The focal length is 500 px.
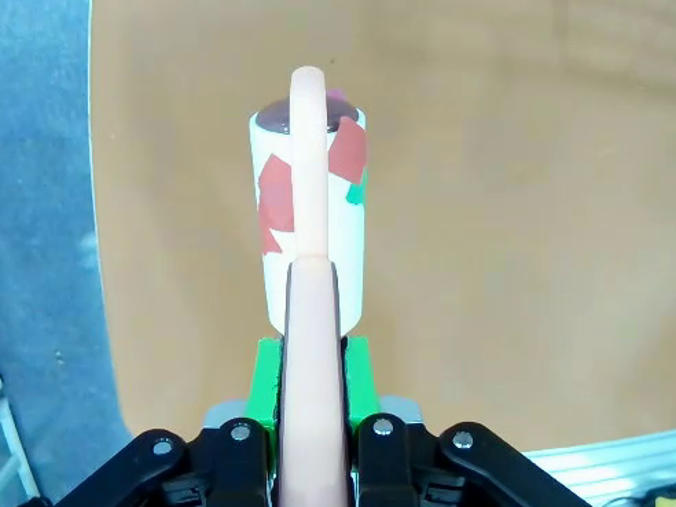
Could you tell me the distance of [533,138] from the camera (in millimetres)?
360

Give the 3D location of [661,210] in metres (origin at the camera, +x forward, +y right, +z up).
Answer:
(0.377, 0.288, 0.035)

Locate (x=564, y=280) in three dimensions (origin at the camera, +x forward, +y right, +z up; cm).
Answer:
(39.2, 19.1, -2.4)

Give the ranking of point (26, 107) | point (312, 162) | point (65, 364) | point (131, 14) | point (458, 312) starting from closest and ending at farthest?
point (312, 162) < point (131, 14) < point (458, 312) < point (26, 107) < point (65, 364)

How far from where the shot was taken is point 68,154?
3.550 ft

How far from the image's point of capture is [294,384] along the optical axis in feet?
0.378

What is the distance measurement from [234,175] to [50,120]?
975mm

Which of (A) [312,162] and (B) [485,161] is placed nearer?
(A) [312,162]

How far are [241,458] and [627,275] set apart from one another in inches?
16.04

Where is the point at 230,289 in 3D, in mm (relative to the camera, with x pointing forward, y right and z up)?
(385, -85, -28)

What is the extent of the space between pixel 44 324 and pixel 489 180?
127.8cm

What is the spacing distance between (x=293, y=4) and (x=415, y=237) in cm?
19.7

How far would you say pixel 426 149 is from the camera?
36.1 cm

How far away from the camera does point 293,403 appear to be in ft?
0.364

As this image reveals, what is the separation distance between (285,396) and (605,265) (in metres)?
0.368

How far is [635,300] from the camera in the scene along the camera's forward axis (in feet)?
1.308

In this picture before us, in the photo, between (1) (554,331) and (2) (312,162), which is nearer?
(2) (312,162)

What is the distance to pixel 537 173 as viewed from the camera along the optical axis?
14.46 inches

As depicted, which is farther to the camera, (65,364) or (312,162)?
(65,364)

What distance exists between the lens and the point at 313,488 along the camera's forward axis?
0.095m

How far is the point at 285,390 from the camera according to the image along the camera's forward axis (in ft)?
0.377

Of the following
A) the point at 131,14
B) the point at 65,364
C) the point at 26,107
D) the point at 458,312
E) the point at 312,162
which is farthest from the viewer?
the point at 65,364

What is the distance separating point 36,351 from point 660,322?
144.7 centimetres
